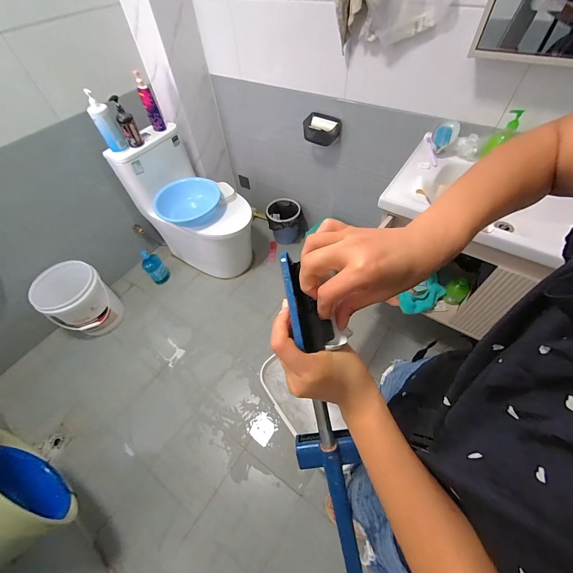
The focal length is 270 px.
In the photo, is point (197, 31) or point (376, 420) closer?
point (376, 420)

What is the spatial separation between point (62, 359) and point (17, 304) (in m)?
0.323

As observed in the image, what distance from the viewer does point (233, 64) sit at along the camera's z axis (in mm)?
1327

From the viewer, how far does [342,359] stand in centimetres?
26.9

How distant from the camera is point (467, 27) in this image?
2.584 ft

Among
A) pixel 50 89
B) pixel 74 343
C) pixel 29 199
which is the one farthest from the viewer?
pixel 74 343

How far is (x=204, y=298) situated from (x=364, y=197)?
100.5 centimetres

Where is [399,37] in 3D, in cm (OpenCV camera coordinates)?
(36.6, -80.7, 86.9)

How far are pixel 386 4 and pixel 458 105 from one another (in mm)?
397

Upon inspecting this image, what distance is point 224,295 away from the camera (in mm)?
1486

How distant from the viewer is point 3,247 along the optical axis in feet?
3.874

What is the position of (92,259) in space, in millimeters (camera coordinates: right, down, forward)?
(-1060, -150, 1468)

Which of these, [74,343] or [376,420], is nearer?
[376,420]

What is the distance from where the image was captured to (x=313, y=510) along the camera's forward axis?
0.972 metres

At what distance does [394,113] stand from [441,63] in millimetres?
201

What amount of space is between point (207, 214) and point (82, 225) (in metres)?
0.661

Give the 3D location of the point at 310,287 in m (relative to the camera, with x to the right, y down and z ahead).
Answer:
(0.023, 0.001, 0.258)

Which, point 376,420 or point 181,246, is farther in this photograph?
point 181,246

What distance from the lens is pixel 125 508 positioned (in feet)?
3.305

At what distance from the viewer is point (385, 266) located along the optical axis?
0.227 meters

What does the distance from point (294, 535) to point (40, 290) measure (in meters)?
1.389

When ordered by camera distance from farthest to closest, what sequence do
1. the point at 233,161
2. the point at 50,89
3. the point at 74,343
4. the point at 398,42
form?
the point at 233,161
the point at 74,343
the point at 50,89
the point at 398,42

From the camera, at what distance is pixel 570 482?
0.539ft
